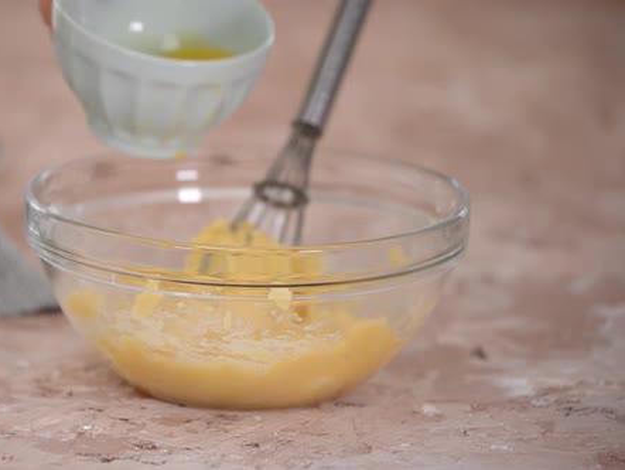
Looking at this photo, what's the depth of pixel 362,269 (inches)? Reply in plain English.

Approximately 29.0 inches.

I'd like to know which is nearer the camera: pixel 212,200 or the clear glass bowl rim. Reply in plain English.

The clear glass bowl rim, by the look of it.

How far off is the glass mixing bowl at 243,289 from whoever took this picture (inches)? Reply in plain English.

Roughly 27.6 inches from the viewpoint.

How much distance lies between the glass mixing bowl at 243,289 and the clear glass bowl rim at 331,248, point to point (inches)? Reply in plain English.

It's about 1.6 inches.

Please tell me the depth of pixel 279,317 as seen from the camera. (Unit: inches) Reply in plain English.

Around 28.0 inches.

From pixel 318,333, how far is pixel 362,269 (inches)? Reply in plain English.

roughly 1.6 inches

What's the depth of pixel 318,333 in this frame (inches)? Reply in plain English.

It's about 28.1 inches away.

